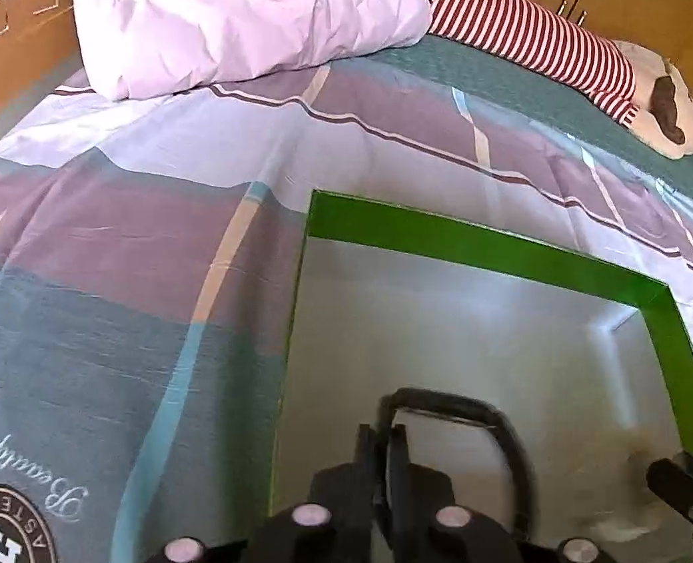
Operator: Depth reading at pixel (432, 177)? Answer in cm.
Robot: 37.6 centimetres
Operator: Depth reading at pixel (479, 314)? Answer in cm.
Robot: 27.9 centimetres
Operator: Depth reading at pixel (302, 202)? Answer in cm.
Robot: 31.5 centimetres
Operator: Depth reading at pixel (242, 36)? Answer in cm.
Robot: 38.7 centimetres
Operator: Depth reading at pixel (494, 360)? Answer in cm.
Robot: 25.9 centimetres
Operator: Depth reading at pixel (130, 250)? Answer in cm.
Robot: 25.6 centimetres
